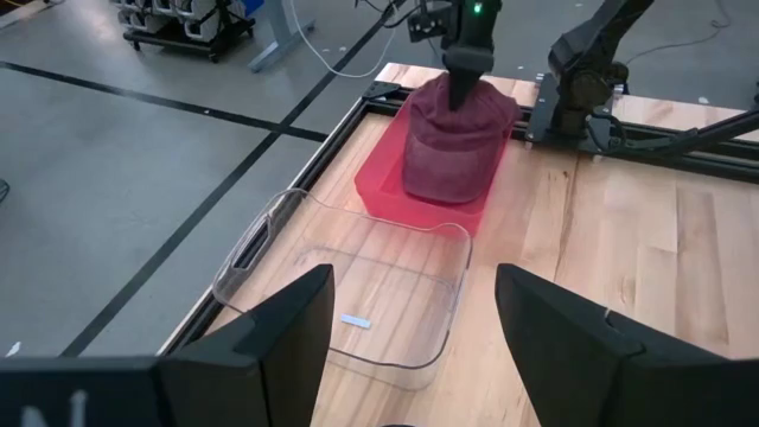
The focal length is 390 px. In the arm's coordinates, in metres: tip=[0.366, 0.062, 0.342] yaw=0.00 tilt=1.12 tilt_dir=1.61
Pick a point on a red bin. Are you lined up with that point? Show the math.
Red bin: pixel (380, 195)
Spot straight below the gripper: below the picture
Offset right in the picture ≈ -0.036 m
Offset up in the picture ≈ 0.335 m
Picture right, in the arm's axes = (cos(yaw), sin(yaw)) = (cos(0.00), sin(0.00)) = (1.000, 0.000)
Picture up, in the arm's axes = (-sin(yaw), cos(yaw)) = (0.000, 1.000)
Move = offset right * picture right + offset up * picture up = -0.036 * (1.000, 0.000) + 0.335 * (0.000, 1.000) = (-0.036, 0.335) m
Goal = tip + move = (0.366, 0.062) + (-0.036, 0.335) = (0.330, 0.397) m
Distance to move = sqrt((-0.036)^2 + 0.335^2) = 0.337 m
Lined up (within 0.02 m)? 0.337 >= 0.02, so no
